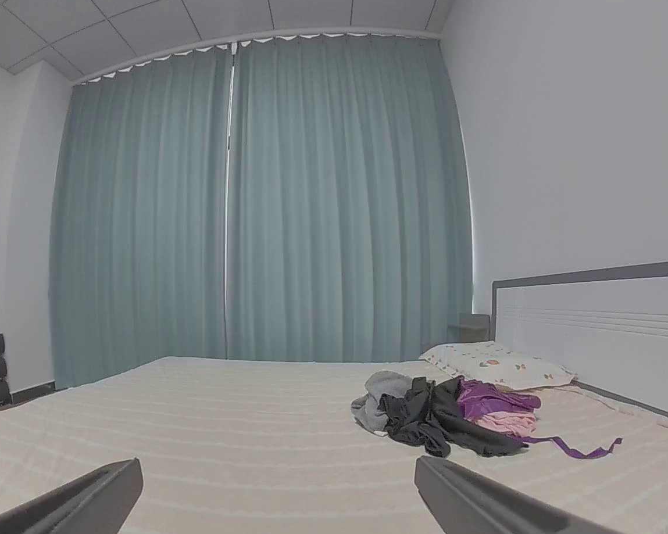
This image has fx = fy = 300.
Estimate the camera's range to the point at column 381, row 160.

Approximately 2.08 metres.

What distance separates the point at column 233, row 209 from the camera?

The depth is 1.98 metres.

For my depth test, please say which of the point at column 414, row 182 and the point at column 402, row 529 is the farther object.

the point at column 414, row 182

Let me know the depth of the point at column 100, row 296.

The depth is 1.85 metres.

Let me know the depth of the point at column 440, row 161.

That's 2.12 metres.

